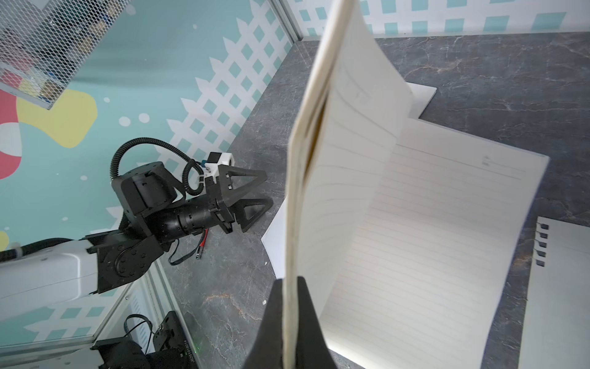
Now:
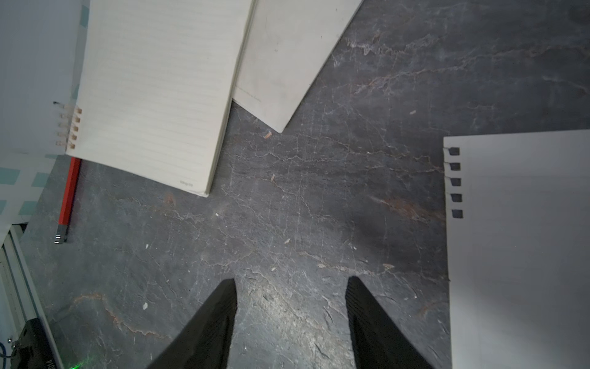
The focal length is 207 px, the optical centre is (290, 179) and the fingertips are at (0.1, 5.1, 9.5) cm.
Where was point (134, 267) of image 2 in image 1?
[256, 276]
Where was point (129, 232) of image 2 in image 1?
[252, 254]
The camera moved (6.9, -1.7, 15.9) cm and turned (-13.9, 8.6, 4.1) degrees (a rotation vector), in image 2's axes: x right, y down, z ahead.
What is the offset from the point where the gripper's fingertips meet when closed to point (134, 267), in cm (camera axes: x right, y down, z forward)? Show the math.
In image 1: (256, 276)
Lens distortion: small
With the camera's turn undone = (256, 276) rotated by (13.9, -8.6, -4.1) degrees = (232, 225)
Shift in x = 232 - 134 = 98 px
Pixels from centre = 232 - 290 = -58 px
Depth = (focal length * move right - pixels from centre * move ahead) / shift = (207 * 6.9 - (-58) * 15.9) / 98 = (1428.3 - (-922.2)) / 98 = 2350.5 / 98 = 24.0 cm
Right of the camera ~ -18.1 cm
Down from the camera ~ 9.6 cm
Offset = (right, down, depth) - fingertips = (-18.1, 9.6, 24.0) - (0.1, 5.1, 9.5) = (-18.2, 4.5, 14.5) cm
Between the fingers? no
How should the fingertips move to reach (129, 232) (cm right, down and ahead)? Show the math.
In image 1: (252, 254)
Lens distortion: small
With the camera's turn undone = (252, 254) rotated by (13.9, -8.6, -4.1) degrees = (226, 206)
Shift in x = 226 - 129 = 97 px
Pixels from centre = 226 - 290 = -64 px
Depth = (focal length * move right - pixels from centre * move ahead) / shift = (207 * 6.9 - (-64) * 15.9) / 97 = (1428.3 - (-1017.6)) / 97 = 2445.9 / 97 = 25.2 cm
Right of the camera ~ -19.6 cm
Down from the camera ~ 6.2 cm
Offset = (right, down, depth) - fingertips = (-19.6, 6.2, 25.2) - (0.1, 5.1, 9.5) = (-19.7, 1.1, 15.7) cm
Between the fingers? no
